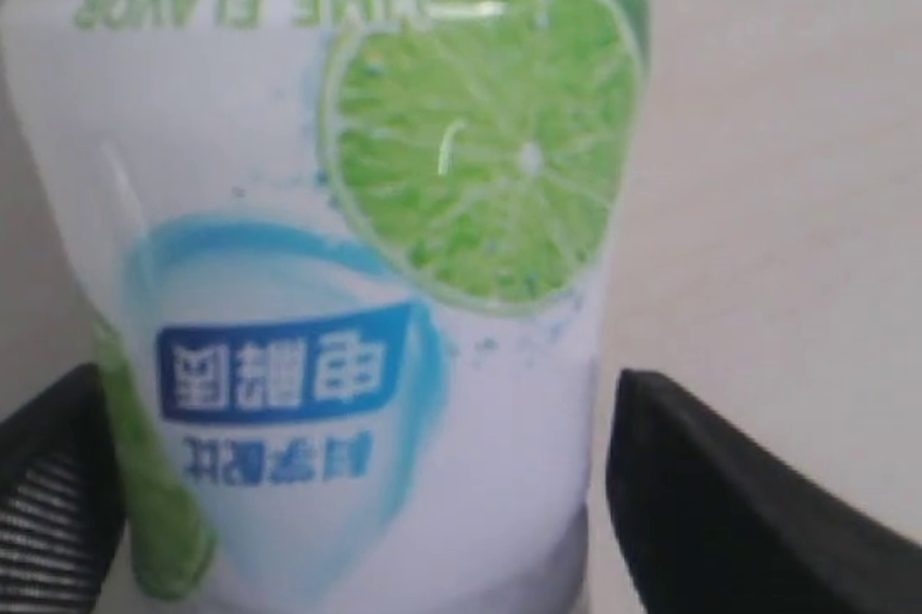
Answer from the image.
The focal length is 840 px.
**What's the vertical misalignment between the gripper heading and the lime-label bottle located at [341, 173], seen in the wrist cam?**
2.0 in up

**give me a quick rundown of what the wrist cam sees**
A white package with lime artwork and blue graphics sits between two dark gripper fingers, and its printing appears upside down. The surface behind it is pale and plain, and the image is a bit blurry.

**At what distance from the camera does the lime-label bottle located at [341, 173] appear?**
about 2.7 in

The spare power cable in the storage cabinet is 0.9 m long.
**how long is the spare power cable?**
0.9 m

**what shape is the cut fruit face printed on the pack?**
It's round, like a circular slice.

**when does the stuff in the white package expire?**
I can't tell from this photo, since no expiry date is readable.

